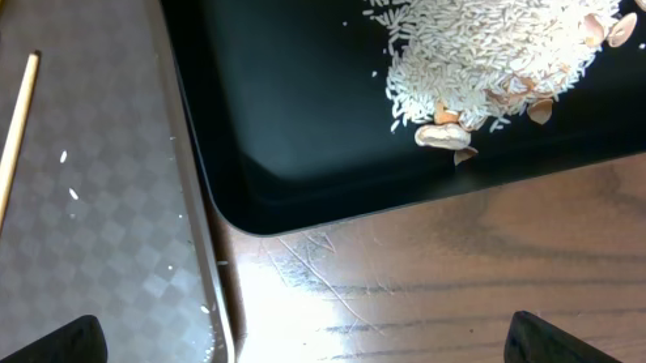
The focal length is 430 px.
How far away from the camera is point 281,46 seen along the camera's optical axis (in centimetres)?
22.9

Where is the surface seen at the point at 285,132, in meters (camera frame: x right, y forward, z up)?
(-0.021, 0.234, 0.027)

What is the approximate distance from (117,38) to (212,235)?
12.2 cm

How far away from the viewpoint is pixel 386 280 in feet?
0.801

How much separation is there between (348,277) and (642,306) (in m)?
0.164

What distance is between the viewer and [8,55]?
0.231 meters

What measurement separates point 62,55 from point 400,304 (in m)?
0.239

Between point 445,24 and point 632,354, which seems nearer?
point 445,24

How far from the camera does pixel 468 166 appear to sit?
230 millimetres

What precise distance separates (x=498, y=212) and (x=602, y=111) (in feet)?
0.237

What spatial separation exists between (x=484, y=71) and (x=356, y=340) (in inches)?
6.46

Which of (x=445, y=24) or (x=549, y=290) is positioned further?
(x=549, y=290)

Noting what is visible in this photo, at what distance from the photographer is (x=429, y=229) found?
0.790ft

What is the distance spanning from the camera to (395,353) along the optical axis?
249 mm

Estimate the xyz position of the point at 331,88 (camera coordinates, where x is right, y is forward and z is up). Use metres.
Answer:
(0.004, 0.231, 0.050)

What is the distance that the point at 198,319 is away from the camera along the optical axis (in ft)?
0.802

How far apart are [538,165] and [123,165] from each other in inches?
8.77

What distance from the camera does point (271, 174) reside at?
9.29 inches

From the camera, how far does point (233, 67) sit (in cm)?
23.0

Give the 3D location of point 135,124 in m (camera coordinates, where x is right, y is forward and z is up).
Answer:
(-0.106, 0.234, 0.032)
